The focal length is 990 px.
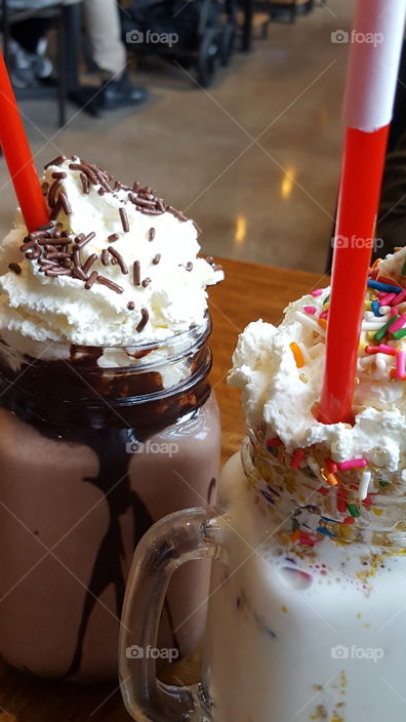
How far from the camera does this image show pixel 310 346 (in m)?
0.53

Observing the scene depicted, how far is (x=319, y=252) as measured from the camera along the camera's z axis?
3.01m

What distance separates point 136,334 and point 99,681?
0.25 meters

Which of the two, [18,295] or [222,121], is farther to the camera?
[222,121]

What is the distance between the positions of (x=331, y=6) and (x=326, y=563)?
23.6ft

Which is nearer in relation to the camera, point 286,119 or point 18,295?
point 18,295

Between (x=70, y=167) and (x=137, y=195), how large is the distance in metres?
0.04

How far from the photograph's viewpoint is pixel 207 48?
479 centimetres

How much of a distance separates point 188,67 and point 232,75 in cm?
24

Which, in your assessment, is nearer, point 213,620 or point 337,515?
point 337,515

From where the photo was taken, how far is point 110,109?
14.3 feet

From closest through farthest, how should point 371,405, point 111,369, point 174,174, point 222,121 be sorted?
point 371,405
point 111,369
point 174,174
point 222,121

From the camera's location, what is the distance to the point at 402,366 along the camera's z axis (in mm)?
474

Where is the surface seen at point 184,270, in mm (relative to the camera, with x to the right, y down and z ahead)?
(-11, -54, 588)

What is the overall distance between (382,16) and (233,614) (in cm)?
32

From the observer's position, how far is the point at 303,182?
3.66 metres

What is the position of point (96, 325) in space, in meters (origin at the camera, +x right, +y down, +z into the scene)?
(-0.06, -0.02, 0.56)

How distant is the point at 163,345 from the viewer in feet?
1.87

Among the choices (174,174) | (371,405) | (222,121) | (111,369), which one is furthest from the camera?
(222,121)

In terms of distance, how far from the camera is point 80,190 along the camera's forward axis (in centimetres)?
59

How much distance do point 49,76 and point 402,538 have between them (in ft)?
14.9

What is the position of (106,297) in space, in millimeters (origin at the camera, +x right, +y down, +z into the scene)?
(-53, -35, 547)

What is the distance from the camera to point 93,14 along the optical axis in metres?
4.34
